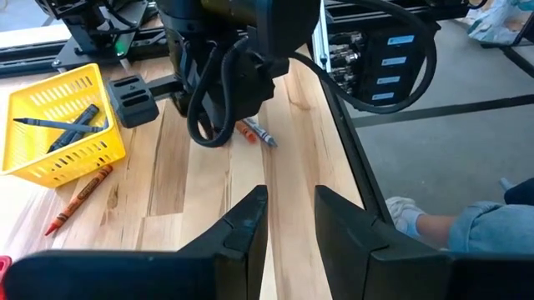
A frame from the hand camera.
Operator: Measuring horizontal pixel position from the image's left edge, is the orange-red crayon @ (104, 171) nearer to that edge than the grey crayon @ (260, 132)? Answer in JSON.
Robot: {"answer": "yes"}
Operator: Someone directly in front of the camera, looking back at it, wants to face the yellow basket @ (54, 100). Should they turn right or left? Answer in JSON.
Robot: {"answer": "right"}
Operator: Is it wrong to say the orange-red crayon @ (104, 171) isn't to the left of the grey crayon @ (260, 132)? Answer in JSON.
Robot: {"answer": "yes"}
